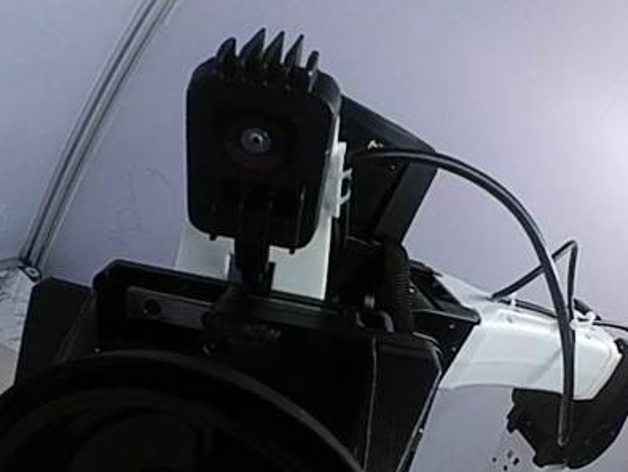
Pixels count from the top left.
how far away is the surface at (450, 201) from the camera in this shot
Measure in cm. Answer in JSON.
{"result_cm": 68.8}

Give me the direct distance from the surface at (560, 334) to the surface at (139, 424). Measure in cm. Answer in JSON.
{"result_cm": 31.7}

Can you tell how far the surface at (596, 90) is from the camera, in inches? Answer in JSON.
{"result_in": 24.7}

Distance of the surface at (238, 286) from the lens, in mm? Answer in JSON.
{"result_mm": 173}

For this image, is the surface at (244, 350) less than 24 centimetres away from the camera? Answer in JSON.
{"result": true}

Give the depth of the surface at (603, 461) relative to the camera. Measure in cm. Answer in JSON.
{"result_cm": 66.1}

